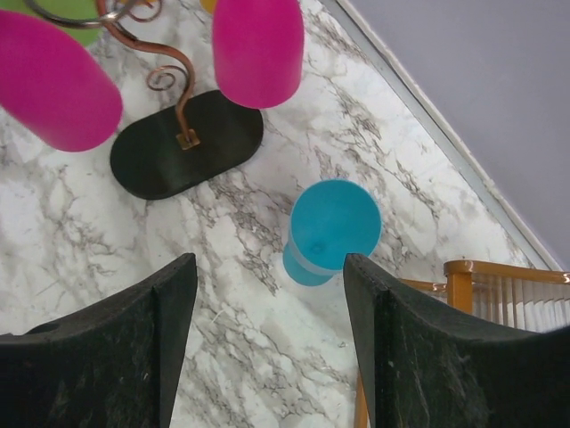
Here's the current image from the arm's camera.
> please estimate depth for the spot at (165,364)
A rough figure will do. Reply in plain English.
About 0.11 m.
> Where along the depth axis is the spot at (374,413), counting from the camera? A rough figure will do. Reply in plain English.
0.10 m from the camera.
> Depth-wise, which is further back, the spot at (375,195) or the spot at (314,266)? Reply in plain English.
The spot at (375,195).
